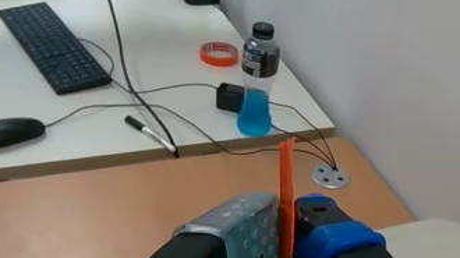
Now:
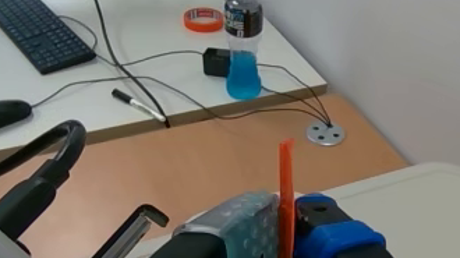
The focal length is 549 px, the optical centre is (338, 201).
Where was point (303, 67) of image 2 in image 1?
[313, 110]
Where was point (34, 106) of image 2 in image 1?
[47, 126]
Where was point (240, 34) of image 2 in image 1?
[256, 73]
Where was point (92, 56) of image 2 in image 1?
[108, 81]
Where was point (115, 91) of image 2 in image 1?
[128, 117]
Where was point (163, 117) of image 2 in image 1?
[173, 147]
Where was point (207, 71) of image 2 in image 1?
[219, 105]
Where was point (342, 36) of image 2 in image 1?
[353, 84]
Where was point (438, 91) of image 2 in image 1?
[444, 146]
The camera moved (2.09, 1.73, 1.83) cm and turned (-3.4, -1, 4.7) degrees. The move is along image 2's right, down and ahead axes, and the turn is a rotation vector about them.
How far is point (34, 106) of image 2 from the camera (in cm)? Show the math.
In image 1: (47, 126)
Lens distortion: too large to triangulate
Estimated depth ≈ 97.4 cm
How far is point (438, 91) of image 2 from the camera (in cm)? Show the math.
In image 1: (444, 146)
Lens distortion: small
Without the rotation = (444, 146) rotated by (3.4, 1, -4.7) degrees = (449, 104)
Shift in y = 104 − 91 = 13 px
Pixels from centre = 104 − 201 = -97 px
Depth = (focal length × move down − pixels from centre × move ahead) ÷ shift = (549 × 1.73 − (-97) × 1.83) ÷ 13 = (949.77 − (-177.51)) ÷ 13 = 1127.28 ÷ 13 = 86.7 cm
